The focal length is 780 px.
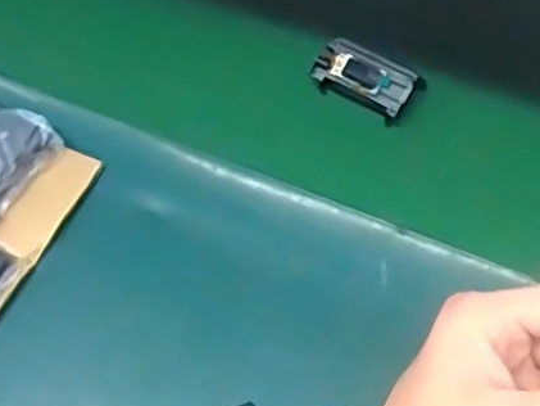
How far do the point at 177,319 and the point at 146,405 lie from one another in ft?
0.17

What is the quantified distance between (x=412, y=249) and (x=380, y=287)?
30 mm

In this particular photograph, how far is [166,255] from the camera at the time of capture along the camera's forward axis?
487 millimetres

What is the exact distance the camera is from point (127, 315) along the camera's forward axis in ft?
1.55

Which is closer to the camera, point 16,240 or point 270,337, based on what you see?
point 270,337

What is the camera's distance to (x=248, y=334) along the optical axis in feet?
1.48

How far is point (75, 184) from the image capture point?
20.37 inches

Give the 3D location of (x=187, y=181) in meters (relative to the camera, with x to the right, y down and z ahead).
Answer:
(-0.051, -0.013, 0.508)

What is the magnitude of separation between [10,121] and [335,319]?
24.7 cm

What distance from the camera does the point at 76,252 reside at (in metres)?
0.50

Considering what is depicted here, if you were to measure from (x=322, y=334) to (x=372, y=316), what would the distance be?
3.1 centimetres

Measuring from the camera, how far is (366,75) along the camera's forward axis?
52.2 centimetres

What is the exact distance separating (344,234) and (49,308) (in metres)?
0.18

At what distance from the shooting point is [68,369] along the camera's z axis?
463 mm

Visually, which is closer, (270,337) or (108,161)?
(270,337)

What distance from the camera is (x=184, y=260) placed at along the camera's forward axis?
48.3 centimetres

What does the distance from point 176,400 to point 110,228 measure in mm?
121

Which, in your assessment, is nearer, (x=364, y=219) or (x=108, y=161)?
(x=364, y=219)

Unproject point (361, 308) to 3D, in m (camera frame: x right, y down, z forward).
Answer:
(0.053, 0.062, 0.448)

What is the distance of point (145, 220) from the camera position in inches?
19.64

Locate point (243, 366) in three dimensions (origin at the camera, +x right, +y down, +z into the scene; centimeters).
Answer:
(-1.4, 9.3, 44.2)
